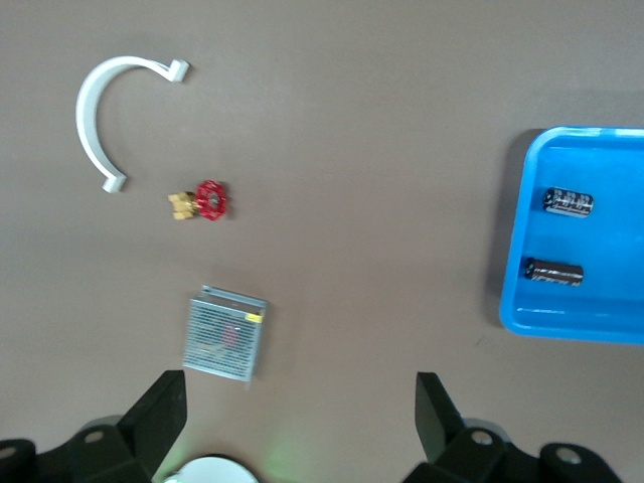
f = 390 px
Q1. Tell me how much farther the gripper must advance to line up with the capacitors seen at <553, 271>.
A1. ~322 mm

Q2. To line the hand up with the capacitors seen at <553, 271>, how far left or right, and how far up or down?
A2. right: 296 mm, up: 2 mm

